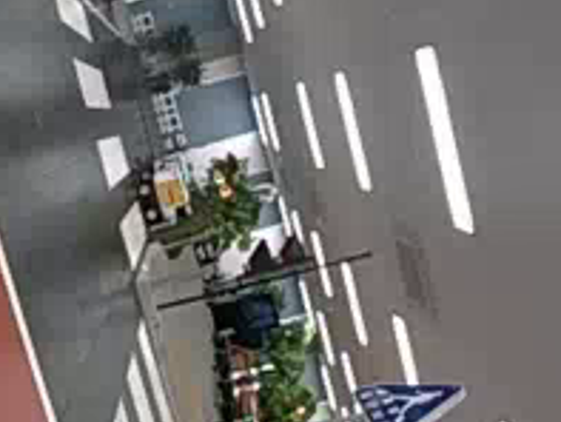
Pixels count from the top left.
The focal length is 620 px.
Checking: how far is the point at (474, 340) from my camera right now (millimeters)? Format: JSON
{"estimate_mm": 5037}

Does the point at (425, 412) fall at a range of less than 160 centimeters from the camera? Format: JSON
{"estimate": false}

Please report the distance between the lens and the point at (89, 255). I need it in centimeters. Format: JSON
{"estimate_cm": 495.7}

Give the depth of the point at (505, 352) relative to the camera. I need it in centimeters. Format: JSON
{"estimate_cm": 452.0}

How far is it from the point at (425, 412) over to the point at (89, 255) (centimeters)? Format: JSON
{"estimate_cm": 299.2}

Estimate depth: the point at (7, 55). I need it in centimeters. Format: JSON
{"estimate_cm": 402.6}

